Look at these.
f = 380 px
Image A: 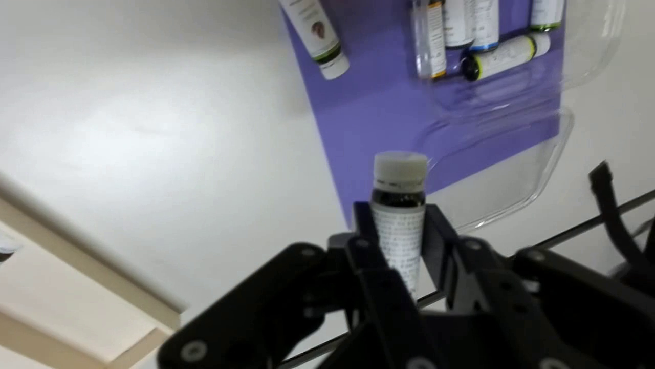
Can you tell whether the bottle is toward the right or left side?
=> right
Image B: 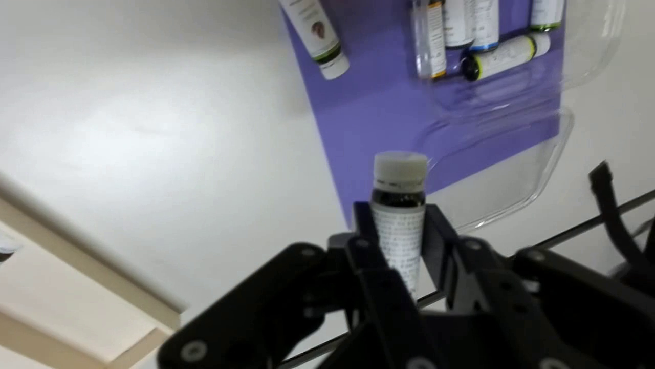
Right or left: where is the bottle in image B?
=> right
